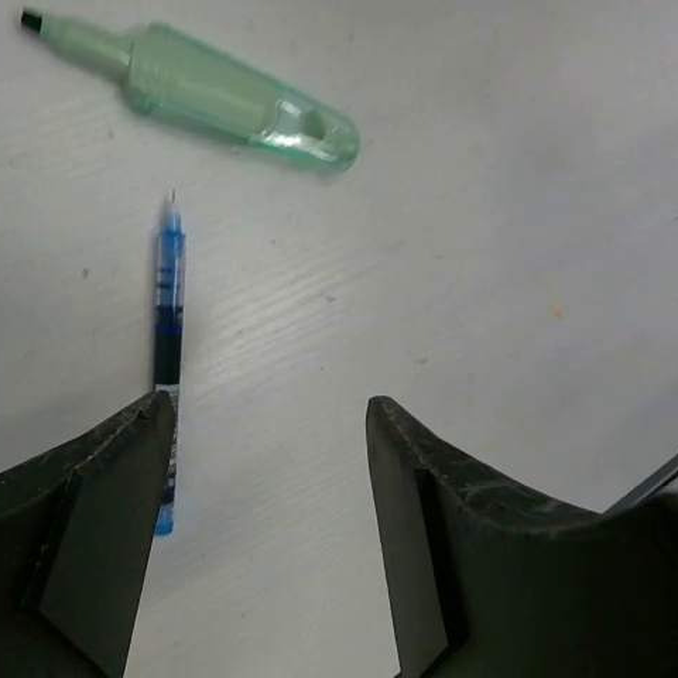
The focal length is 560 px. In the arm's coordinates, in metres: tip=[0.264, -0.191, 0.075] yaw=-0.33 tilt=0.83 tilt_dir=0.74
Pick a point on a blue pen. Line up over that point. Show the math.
Blue pen: pixel (171, 243)
Going straight down, the gripper lands at: (195, 363)
Gap right in the picture ≈ -0.008 m
Gap up in the picture ≈ 0.043 m
Picture right, in the arm's axes = (cos(yaw), sin(yaw)) = (cos(-0.33), sin(-0.33)) = (0.946, -0.324)
Picture up, in the arm's axes = (-sin(yaw), cos(yaw)) = (0.324, 0.946)
Move = gap right * picture right + gap up * picture up = -0.008 * (0.946, -0.324) + 0.043 * (0.324, 0.946) = (0.006, 0.043) m
New position = tip + move = (0.264, -0.191) + (0.006, 0.043) = (0.270, -0.148) m
Distance to move = sqrt(0.006^2 + 0.043^2) = 0.043 m
Lined up to begin with (within 0.02 m)? 0.043 >= 0.02, so no
